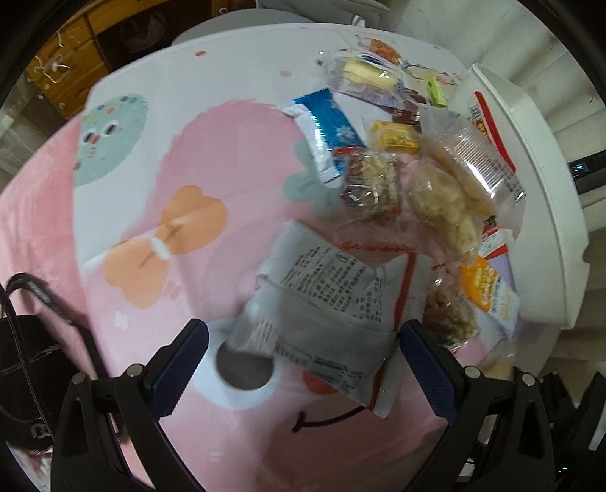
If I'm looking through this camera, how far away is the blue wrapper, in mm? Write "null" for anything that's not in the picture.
It's about 156 millimeters away.
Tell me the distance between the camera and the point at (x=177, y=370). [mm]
Roughly 77 millimeters.
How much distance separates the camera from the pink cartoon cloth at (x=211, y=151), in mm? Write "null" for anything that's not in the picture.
About 162 millimeters.
